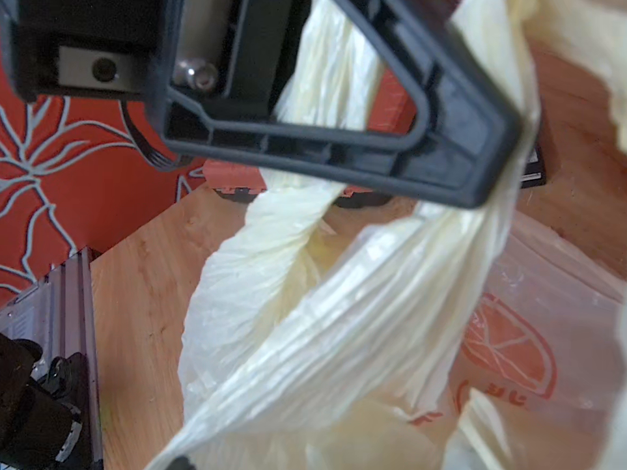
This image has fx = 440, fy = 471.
> Which object has the greater depth, pixel [156, 48] or pixel [94, 130]?
Options: pixel [156, 48] | pixel [94, 130]
pixel [94, 130]
> If I'm looking through this camera, how far away is pixel [43, 267]?
Options: 373 millimeters | 197 millimeters | 706 millimeters
706 millimeters
> Depth to pixel [129, 145], please.
Options: 5327 millimeters | 2670 millimeters | 1338 millimeters | 671 millimeters
671 millimeters
> How much distance separates the camera from pixel [388, 12]?
Options: 157 millimeters | 80 millimeters
80 millimeters
> Is pixel [62, 465] nearer than 200 millimeters to the camera or not?
Options: No | Yes
No
